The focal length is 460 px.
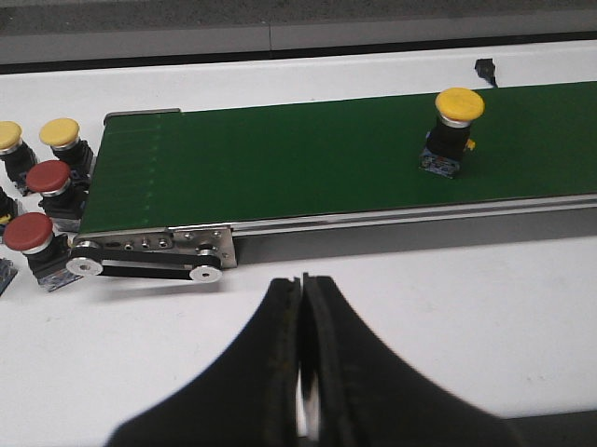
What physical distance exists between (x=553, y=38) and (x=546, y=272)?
1.312ft

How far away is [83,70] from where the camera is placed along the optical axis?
636 mm

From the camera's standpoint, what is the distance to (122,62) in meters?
0.643

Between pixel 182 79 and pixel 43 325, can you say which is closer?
pixel 43 325

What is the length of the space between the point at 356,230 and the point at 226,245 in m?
0.139

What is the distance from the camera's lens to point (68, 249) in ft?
1.352

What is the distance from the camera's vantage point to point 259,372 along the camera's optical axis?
0.071m

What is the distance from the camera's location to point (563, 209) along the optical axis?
416 mm

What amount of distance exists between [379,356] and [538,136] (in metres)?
0.437

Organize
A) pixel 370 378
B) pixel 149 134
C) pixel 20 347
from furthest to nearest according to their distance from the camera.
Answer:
1. pixel 149 134
2. pixel 20 347
3. pixel 370 378

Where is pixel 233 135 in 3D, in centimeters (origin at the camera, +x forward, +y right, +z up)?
(45.6, -6.5, 6.7)

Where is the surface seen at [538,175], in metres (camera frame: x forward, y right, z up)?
(0.415, 0.216, 0.025)

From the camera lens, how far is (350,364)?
0.242ft

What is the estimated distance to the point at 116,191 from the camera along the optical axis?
1.357 feet

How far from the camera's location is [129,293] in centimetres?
42.7

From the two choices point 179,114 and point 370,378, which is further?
point 179,114

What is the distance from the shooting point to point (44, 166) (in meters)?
0.427

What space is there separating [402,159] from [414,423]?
389mm

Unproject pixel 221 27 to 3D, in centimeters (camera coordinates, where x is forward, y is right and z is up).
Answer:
(60.8, -10.3, 23.2)

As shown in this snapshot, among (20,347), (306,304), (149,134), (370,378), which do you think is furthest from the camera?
(149,134)

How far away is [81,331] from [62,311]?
2.9cm

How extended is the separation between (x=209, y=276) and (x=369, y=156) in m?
0.185
